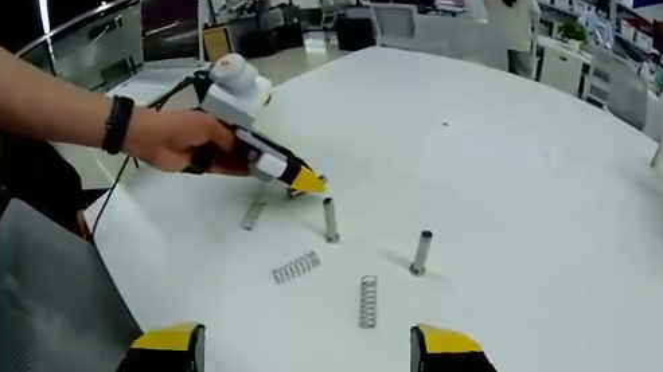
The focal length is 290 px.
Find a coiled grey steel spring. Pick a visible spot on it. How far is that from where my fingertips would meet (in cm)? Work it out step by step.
Where the fingertips would meet: at (309, 336), depth ~ 12.5 cm
Coiled grey steel spring: at (300, 266), depth ~ 30.8 cm
Forward = object depth - fingertip depth = 30.8 - 12.5 = 18.3 cm
Right of the fingertips ~ -0.4 cm
Down from the fingertips ~ 0.5 cm
Straight-line distance = sqrt(forward**2 + right**2 + down**2) = sqrt(18.3**2 + (-0.4)**2 + 0.5**2) = 18.3 cm
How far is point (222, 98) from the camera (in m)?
0.286
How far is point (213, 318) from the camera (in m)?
0.272
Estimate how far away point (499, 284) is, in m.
0.242
